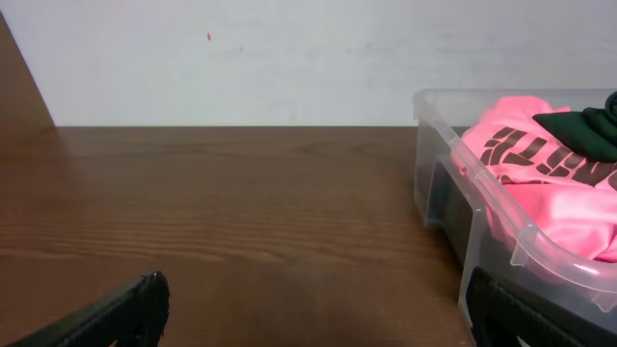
Input: Where in the image can you see the white wall?
Output: (241, 59)
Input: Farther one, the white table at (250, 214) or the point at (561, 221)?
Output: no white table in view
